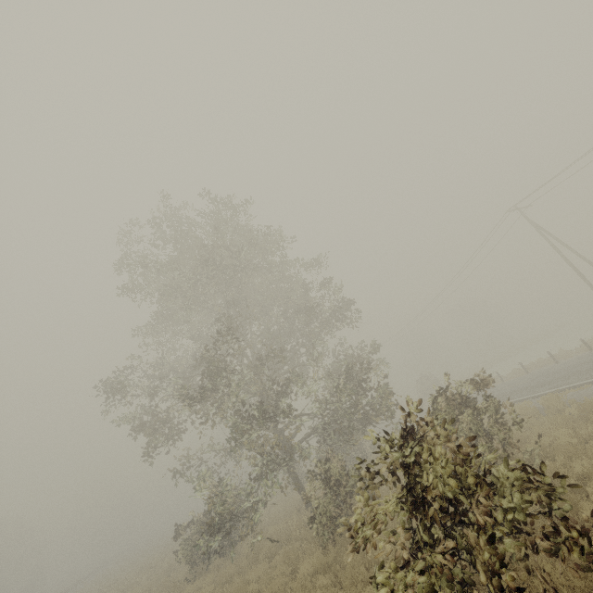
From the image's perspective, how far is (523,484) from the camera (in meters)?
3.79

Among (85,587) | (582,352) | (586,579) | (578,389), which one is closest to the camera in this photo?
(586,579)

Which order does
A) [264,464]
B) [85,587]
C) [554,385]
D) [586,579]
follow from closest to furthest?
[586,579] → [264,464] → [554,385] → [85,587]

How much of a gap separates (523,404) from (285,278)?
14.8 meters

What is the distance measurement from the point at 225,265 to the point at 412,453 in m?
13.7

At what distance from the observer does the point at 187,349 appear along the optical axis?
23.6m

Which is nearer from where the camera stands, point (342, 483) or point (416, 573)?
point (416, 573)

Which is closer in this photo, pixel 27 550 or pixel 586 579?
pixel 586 579

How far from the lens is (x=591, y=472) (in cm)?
642

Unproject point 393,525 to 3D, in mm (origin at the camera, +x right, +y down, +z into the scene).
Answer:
(2873, 6804, 8797)

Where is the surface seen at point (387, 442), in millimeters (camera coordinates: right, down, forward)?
(1440, 2303, 4680)

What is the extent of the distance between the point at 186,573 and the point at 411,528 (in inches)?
613

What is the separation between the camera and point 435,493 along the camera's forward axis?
12.5 ft

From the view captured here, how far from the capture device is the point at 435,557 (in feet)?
12.1

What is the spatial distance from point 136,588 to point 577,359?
29937 mm

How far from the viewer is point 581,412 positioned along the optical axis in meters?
10.9

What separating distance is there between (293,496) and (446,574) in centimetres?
2185

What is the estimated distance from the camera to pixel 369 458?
74.4 feet

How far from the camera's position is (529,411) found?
13.0 metres

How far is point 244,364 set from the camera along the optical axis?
19297 millimetres

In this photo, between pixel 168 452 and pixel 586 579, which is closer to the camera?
pixel 586 579

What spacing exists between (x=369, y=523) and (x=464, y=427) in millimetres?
6149
